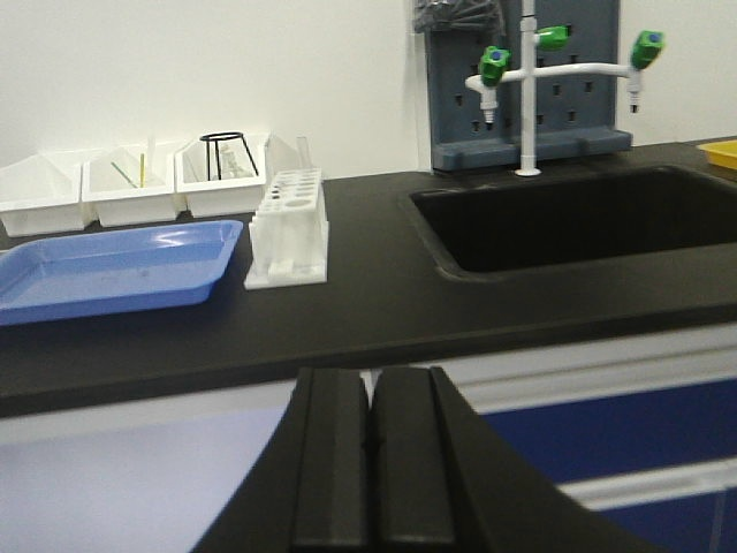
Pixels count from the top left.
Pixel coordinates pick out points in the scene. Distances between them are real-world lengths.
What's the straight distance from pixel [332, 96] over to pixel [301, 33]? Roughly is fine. 133 mm
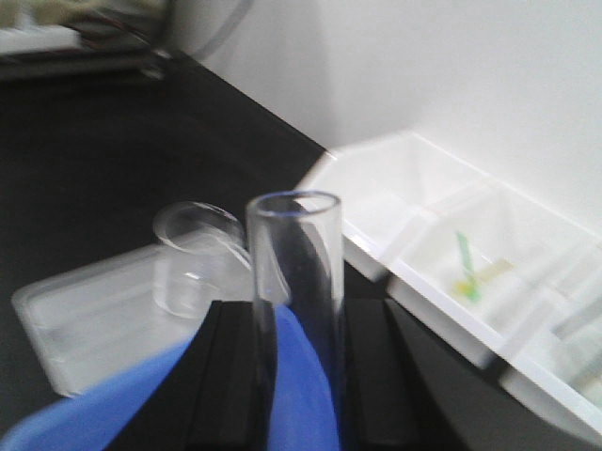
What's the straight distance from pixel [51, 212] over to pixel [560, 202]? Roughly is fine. 647 mm
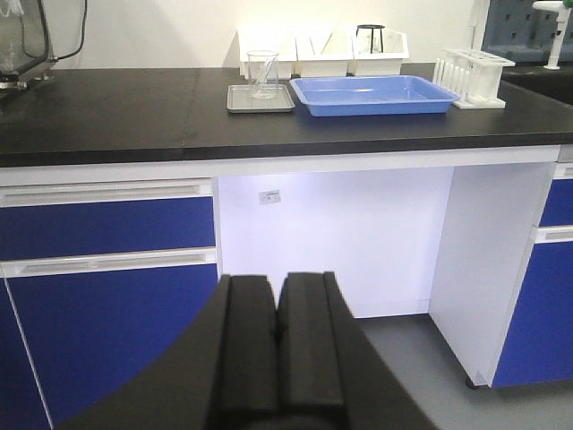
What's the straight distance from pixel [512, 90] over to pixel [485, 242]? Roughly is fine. 378 mm
